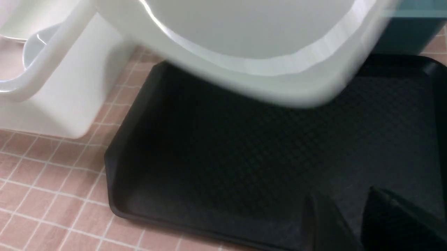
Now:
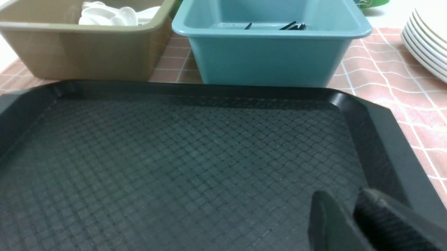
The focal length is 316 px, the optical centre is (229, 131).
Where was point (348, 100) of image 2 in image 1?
[439, 70]
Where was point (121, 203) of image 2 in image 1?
[247, 156]
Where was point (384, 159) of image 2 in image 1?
out of view
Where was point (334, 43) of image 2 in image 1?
[431, 22]
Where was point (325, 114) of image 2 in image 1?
[415, 83]
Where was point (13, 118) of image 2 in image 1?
[165, 85]
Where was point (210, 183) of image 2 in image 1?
[309, 144]
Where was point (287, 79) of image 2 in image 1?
[382, 47]
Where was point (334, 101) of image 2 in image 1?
[426, 70]
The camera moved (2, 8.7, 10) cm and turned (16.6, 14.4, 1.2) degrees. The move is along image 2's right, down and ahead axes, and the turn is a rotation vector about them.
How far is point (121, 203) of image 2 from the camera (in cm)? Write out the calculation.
In image 1: (247, 156)
Lens distortion: small
With the camera's turn undone = (247, 156) rotated by (-16.6, -14.4, -1.2) degrees = (166, 255)
Parallax in y = 255 − 203 = 52 px
Pixels from centre = 255 − 131 = 124 px
Depth = (focal length × move down − pixels from centre × move ahead) ÷ parallax = (316 × 8.7 − 124 × 10) ÷ 52 = (2749.2 − 1240) ÷ 52 = 1509.2 ÷ 52 = 29.0 cm
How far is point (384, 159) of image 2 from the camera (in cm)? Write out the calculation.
In image 1: out of view, so can't triangulate
Estimated depth ≈ 29.8 cm
